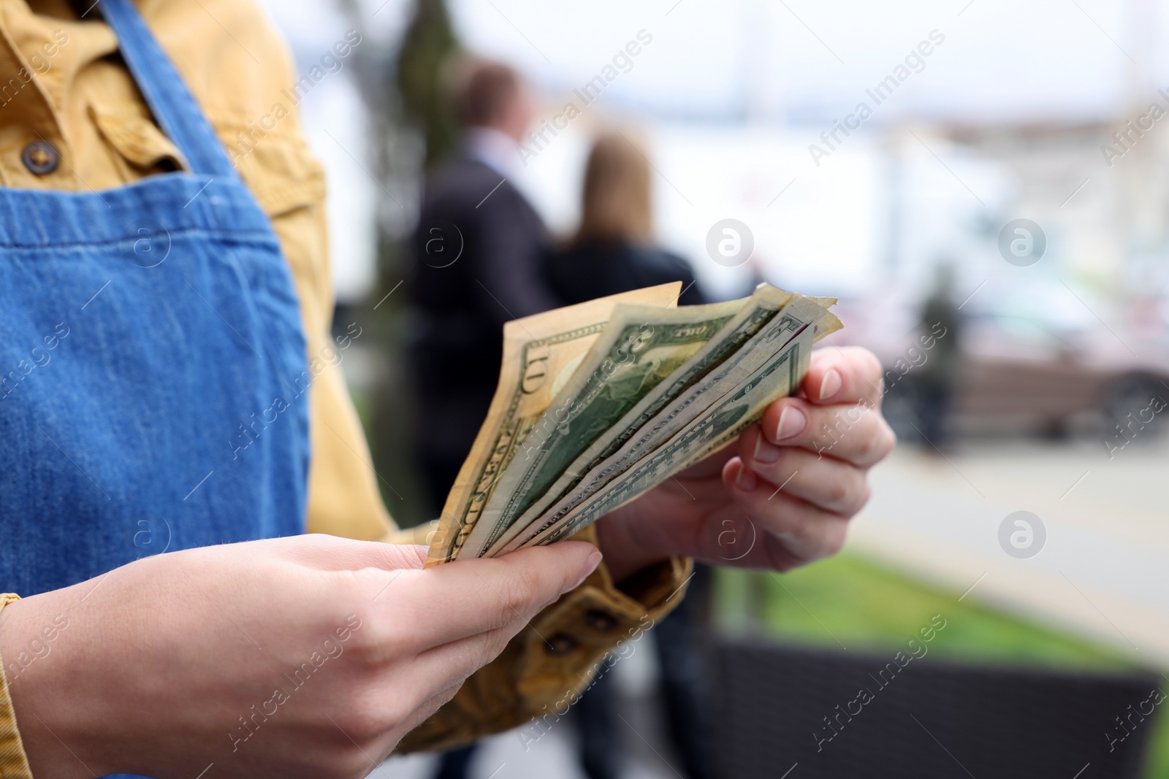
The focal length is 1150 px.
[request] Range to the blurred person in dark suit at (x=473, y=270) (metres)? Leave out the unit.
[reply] 2.448
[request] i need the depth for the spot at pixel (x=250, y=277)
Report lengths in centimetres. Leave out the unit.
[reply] 100.4
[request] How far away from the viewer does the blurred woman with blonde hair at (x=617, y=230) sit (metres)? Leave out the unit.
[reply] 2.530
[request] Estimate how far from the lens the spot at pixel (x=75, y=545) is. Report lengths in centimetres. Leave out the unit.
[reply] 87.0
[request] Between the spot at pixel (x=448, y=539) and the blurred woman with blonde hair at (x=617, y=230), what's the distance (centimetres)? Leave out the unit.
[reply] 179.8
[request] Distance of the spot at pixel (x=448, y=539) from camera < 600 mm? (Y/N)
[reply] N
